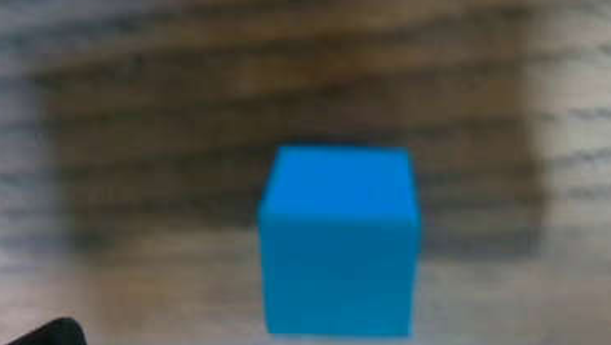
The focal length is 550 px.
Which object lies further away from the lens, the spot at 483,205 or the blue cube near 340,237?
the spot at 483,205
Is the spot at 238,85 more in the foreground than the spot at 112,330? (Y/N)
Y
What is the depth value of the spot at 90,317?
13cm
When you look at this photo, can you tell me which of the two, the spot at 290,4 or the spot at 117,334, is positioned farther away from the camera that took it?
the spot at 117,334
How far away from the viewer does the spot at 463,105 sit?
10cm
